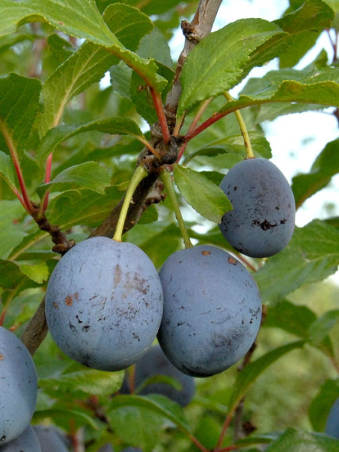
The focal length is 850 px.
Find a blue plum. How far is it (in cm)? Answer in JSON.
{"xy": [105, 303], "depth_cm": 23.2}
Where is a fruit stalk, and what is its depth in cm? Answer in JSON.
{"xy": [175, 207], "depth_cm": 26.5}
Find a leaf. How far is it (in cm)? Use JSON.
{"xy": [90, 62], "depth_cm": 27.8}
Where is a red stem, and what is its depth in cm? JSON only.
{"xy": [47, 179], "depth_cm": 29.3}
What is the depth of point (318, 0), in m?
0.270
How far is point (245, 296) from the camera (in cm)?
25.3
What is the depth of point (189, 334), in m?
0.246
